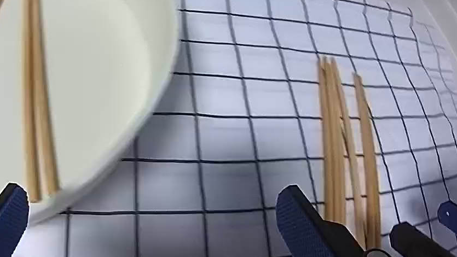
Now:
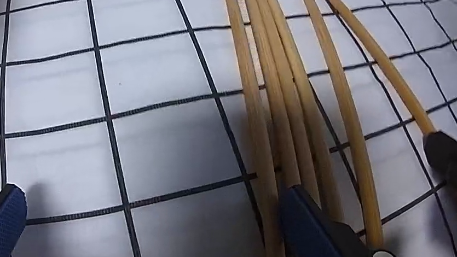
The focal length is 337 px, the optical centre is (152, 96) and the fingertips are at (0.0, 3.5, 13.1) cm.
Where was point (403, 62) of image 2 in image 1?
[401, 156]
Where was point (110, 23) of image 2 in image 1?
[255, 102]
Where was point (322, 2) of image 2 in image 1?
[367, 110]
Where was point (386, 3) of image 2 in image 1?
[402, 114]
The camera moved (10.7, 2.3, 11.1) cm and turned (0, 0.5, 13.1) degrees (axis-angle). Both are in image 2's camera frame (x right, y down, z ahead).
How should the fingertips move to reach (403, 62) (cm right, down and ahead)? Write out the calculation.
Same point in image 1: (401, 156)
Lens distortion: too large to triangulate
Depth ≈ 15.7 cm
Right of the camera ≈ 14.7 cm
Down from the camera ≈ -2.0 cm
Offset = (right, down, depth) − fingertips = (14.7, -2.0, 15.7) − (0.0, 3.5, 13.1) = (14.7, -5.5, 2.6) cm
Between the fingers? no
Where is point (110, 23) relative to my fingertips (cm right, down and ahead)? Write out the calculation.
Same point in image 1: (255, 102)
Lens distortion: small
Corrected for the turn = (255, 102) rotated by (0, -0.5, -13.1) degrees = (251, 79)
Shift in x = 251 − 110 = 141 px
Pixels from centre = 251 − 152 = 99 px
Depth = (focal length × move right − pixels from centre × move ahead) / shift = (337 × 10.7 − 99 × 11.1) / 141 = (3605.9 − 1098.9) / 141 = 2507 / 141 = 17.8 cm
Right of the camera = (x − centre x) × depth / focal length = (110 − 152) × 17.8 / 337 = -2.2 cm
Down from the camera = (y − centre y) × depth / focal length = (23 − 96) × 17.8 / 337 = -3.9 cm
Offset = (right, down, depth) − fingertips = (-2.2, -3.9, 17.8) − (0.0, 3.5, 13.1) = (-2.2, -7.4, 4.7) cm
Between the fingers? no
